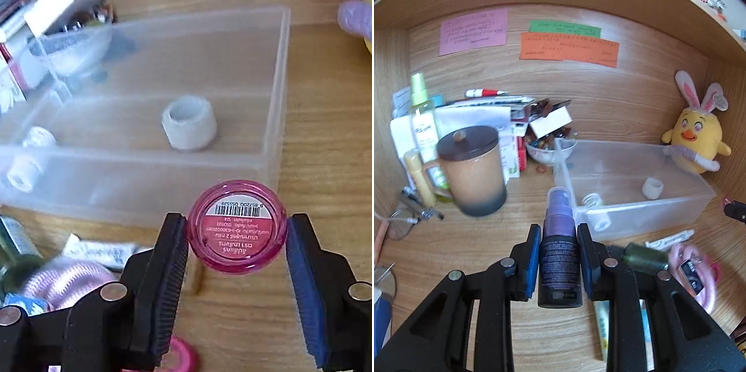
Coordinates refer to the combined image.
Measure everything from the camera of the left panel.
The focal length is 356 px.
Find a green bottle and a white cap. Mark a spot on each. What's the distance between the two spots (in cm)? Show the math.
Green bottle: pixel (8, 251), depth ≈ 17.3 cm
White cap: pixel (187, 123), depth ≈ 24.6 cm
Difference across the image ≈ 12.9 cm
Depth difference = 24.6 - 17.3 = 7.3 cm
Distance = sqrt(difference across the image^2 + depth difference^2) = sqrt(12.9^2 + 7.3^2) = 14.8 cm
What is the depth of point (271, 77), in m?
0.304
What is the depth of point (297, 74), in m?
0.320
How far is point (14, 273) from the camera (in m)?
0.166
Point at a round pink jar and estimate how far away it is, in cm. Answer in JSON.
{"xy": [238, 235], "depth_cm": 11.9}
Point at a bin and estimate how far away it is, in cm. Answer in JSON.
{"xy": [275, 78], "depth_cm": 19.0}
